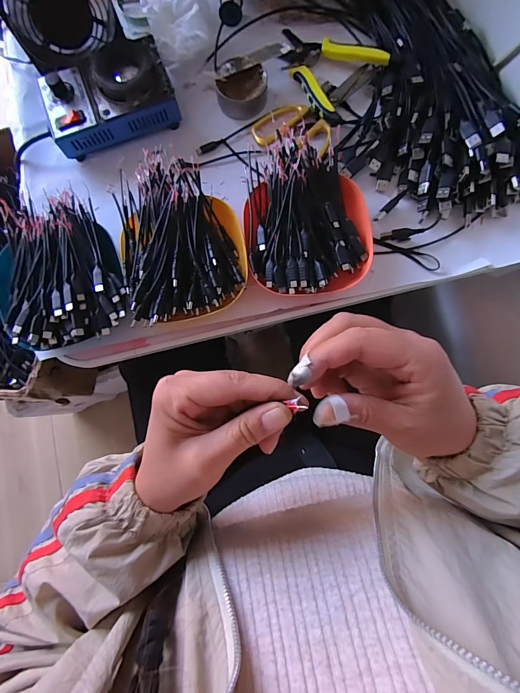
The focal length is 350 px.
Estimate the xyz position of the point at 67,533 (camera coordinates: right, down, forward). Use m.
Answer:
(-0.129, 0.126, 0.231)

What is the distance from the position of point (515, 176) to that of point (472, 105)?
0.315ft

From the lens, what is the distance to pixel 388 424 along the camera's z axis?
20.3 cm

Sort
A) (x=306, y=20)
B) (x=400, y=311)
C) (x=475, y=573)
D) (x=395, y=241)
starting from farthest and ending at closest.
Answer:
(x=400, y=311)
(x=306, y=20)
(x=395, y=241)
(x=475, y=573)

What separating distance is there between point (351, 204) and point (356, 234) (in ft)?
0.119

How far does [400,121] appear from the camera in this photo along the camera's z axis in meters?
0.404

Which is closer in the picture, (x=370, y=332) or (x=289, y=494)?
(x=370, y=332)

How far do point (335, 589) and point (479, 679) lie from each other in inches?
3.39

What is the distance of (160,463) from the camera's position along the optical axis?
0.211 meters

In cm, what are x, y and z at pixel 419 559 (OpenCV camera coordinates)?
(9.7, 13.0, 21.1)

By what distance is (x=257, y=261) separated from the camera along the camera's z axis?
37.9cm

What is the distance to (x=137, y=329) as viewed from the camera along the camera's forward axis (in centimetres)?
36.6

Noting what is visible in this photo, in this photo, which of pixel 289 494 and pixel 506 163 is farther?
pixel 506 163

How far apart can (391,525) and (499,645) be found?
79 mm

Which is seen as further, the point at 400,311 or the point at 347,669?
the point at 400,311

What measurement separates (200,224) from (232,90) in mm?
199

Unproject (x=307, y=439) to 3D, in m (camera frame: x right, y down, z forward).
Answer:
(0.061, 0.119, 0.444)

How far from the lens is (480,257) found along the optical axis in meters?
0.397

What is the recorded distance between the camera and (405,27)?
42.7 cm

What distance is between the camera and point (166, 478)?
0.686 ft

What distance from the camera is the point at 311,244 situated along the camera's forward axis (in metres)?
0.369

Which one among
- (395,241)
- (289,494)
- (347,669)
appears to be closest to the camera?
(347,669)

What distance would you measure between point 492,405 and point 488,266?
0.234 metres
